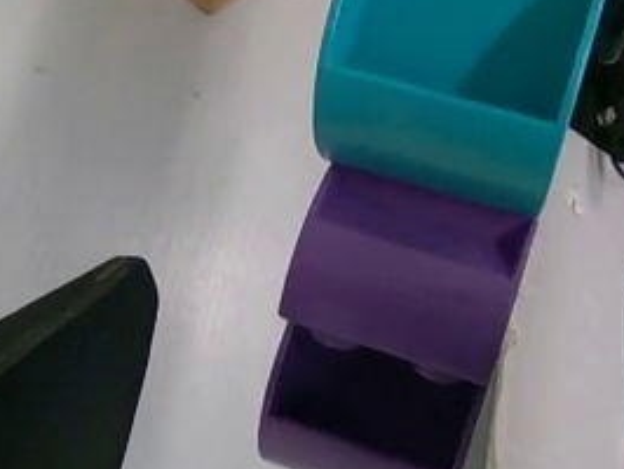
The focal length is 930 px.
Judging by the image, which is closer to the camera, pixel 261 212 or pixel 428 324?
pixel 428 324

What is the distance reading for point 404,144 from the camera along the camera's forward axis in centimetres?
12.0

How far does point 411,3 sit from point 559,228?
0.378m

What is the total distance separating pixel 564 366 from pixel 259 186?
0.617 feet

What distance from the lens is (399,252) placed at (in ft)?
0.408

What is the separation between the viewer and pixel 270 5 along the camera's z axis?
401mm

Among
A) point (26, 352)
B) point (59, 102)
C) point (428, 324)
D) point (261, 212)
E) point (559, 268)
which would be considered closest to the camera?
point (26, 352)

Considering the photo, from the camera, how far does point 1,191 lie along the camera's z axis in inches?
12.56

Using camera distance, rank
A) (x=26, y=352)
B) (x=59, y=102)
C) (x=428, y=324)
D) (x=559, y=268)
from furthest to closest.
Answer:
(x=559, y=268), (x=59, y=102), (x=428, y=324), (x=26, y=352)

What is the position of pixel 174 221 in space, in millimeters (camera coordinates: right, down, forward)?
(-51, -5, 355)

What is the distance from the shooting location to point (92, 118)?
0.343 metres

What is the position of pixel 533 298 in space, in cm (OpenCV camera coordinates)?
(11.1, 3.2, 45.4)

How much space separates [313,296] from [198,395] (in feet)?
0.742

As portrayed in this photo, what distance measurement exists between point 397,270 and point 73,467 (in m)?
0.048

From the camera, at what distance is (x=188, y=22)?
375 mm

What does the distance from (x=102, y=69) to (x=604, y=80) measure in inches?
11.84

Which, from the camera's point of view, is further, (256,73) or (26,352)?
(256,73)

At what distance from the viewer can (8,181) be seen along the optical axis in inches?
12.64

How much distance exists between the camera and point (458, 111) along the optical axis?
113 mm

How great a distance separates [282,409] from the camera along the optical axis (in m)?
0.141

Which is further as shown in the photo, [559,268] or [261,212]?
[559,268]

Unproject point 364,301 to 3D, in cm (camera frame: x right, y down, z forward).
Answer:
(0.7, 0.9, 12.7)
